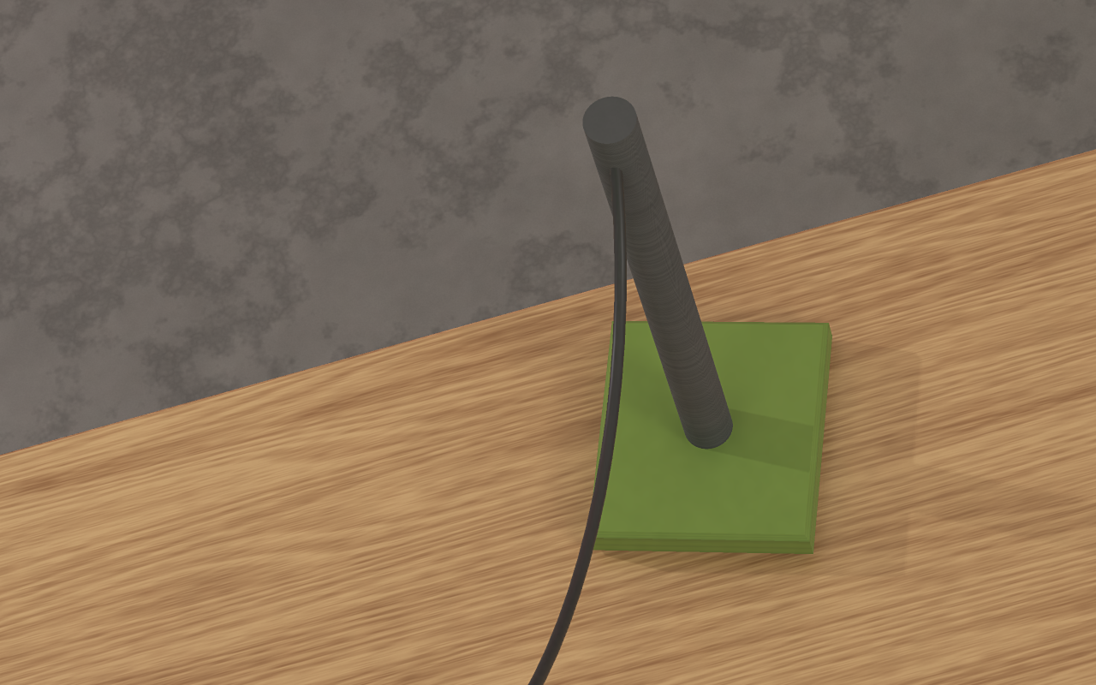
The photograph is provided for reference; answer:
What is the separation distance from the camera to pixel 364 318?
2.865m

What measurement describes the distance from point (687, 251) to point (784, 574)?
98.8 cm

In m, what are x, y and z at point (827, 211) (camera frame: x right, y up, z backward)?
(0.162, 0.076, -2.844)

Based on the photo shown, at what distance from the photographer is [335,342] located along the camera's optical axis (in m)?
2.861

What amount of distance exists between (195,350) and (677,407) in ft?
3.426

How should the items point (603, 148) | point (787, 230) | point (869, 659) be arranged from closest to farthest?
point (603, 148) → point (869, 659) → point (787, 230)

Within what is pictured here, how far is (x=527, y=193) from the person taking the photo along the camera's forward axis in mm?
2886

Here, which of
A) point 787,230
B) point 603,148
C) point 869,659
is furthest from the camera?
point 787,230

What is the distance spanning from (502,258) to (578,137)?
0.294 feet

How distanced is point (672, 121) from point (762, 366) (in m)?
1.004

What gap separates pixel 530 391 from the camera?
6.323 feet

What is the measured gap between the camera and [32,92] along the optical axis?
117.39 inches

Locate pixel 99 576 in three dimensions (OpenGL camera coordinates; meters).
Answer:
(-0.175, -0.092, -1.922)

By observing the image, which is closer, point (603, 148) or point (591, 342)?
point (603, 148)

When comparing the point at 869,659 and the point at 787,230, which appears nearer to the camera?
the point at 869,659

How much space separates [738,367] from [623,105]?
9.16 inches

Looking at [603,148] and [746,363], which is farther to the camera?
[746,363]

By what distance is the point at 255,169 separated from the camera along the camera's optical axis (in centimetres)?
292.7

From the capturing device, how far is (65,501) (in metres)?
1.941

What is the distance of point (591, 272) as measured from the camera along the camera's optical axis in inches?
112.31

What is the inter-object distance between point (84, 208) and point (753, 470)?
1124 mm

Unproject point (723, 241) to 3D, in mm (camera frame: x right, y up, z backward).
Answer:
(102, 58, -2847)

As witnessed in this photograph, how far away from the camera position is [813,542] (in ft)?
6.138
